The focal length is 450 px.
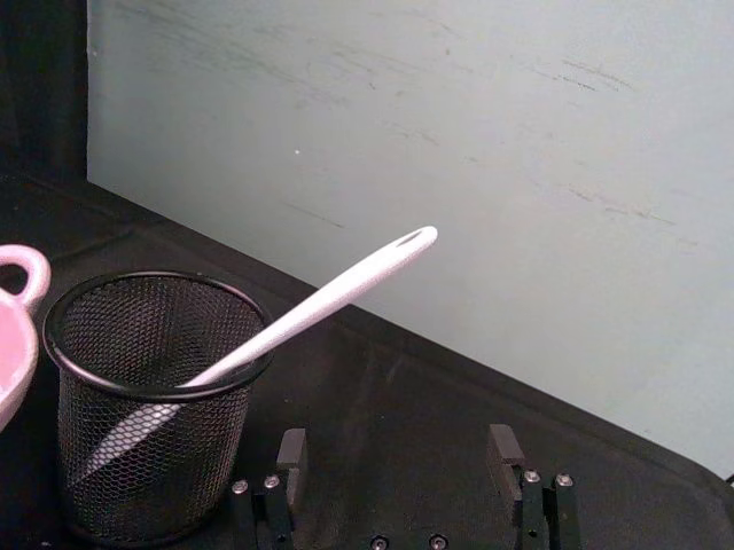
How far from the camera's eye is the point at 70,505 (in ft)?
0.693

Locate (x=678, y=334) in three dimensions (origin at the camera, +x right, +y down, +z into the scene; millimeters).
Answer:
(457, 85, 655)

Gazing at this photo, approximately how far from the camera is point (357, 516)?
0.258 meters

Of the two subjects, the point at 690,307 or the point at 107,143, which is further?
the point at 107,143

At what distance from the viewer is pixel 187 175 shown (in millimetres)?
815

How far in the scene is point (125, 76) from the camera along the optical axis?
30.84 inches

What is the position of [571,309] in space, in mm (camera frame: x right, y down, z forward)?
(315, 52, 690)

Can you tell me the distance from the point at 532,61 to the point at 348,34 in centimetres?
26.0

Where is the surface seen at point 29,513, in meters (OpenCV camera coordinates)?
(-0.162, 0.115, 0.216)

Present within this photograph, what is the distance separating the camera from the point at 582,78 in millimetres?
579

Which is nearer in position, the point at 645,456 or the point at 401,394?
the point at 401,394

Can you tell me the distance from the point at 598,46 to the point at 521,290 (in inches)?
13.61

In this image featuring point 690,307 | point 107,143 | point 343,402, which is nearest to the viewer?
point 343,402

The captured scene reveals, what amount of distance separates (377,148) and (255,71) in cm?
23.1

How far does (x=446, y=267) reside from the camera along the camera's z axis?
2.386 feet

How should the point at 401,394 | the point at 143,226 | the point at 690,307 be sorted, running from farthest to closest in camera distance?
the point at 690,307, the point at 143,226, the point at 401,394

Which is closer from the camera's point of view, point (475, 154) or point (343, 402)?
point (343, 402)

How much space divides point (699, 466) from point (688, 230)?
343 millimetres

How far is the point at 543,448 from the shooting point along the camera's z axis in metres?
0.351

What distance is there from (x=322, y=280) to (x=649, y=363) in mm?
539

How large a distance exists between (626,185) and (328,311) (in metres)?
0.584

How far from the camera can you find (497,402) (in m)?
0.381

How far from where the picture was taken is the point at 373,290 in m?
0.783
